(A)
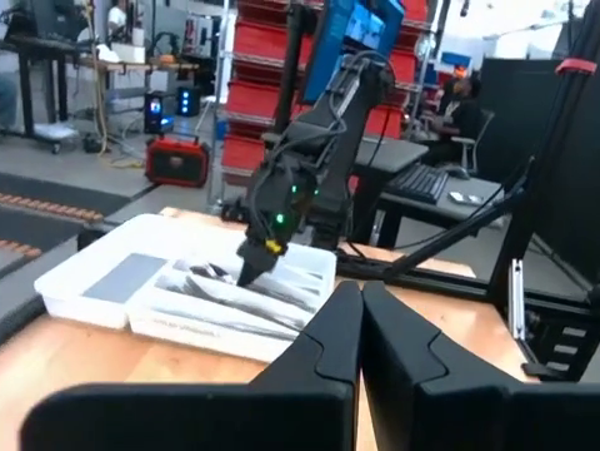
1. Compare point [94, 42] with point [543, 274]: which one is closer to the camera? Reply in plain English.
Point [543, 274] is closer to the camera.
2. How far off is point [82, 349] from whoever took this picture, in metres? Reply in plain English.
That's 0.51 meters.
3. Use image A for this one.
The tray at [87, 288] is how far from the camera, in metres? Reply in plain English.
The tray at [87, 288] sits about 0.63 meters away.
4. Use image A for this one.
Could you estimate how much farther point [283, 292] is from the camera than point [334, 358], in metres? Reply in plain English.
I'd say 0.61 meters.
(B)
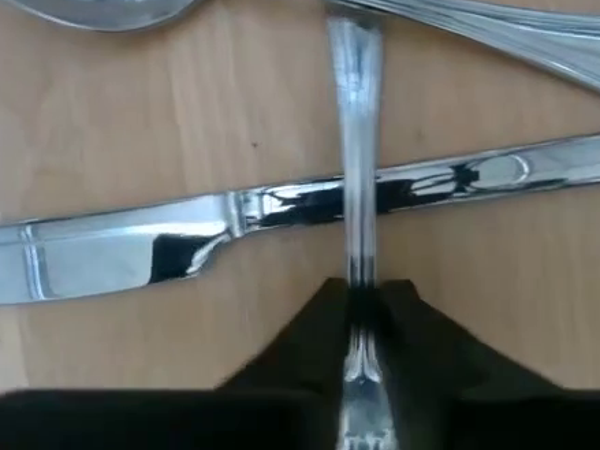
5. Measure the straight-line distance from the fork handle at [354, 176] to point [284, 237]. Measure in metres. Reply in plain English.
It's about 0.02 meters.
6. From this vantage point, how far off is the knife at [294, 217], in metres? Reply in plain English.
About 0.10 meters.
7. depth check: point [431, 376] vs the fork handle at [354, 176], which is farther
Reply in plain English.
Looks like the fork handle at [354, 176].
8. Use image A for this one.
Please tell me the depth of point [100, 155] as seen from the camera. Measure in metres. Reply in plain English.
About 4.27 meters.
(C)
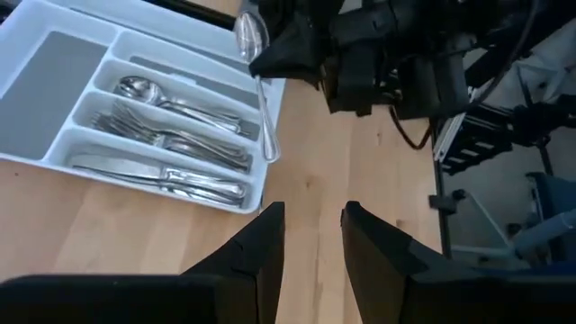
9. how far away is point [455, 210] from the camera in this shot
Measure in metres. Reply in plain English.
It's 0.55 meters away.
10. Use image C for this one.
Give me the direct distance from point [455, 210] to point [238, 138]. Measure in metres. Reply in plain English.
~0.42 meters
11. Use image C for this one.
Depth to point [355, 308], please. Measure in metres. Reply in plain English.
I'd estimate 0.43 meters.
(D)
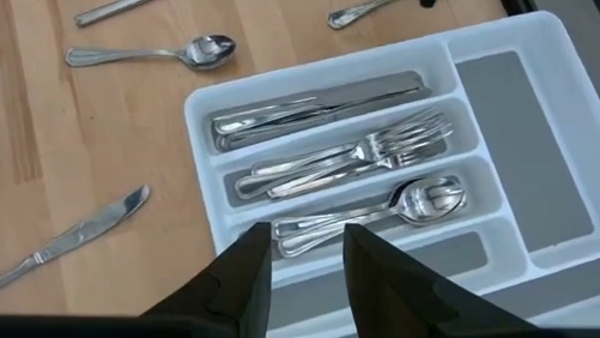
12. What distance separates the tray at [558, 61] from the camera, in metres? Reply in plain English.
Depth: 0.42 meters.
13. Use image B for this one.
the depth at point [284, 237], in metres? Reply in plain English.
0.10 meters.
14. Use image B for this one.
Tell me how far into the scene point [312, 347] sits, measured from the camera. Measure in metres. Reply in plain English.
It's about 0.07 meters away.
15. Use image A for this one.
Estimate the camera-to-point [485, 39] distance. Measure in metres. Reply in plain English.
Around 4.70 meters.
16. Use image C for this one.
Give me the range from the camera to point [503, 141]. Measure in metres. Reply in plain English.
0.67 meters or so.
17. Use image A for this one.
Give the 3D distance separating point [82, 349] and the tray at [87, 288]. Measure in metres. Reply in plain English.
Best guess: 0.14 meters.
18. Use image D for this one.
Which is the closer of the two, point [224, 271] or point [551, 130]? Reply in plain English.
Point [224, 271] is closest.
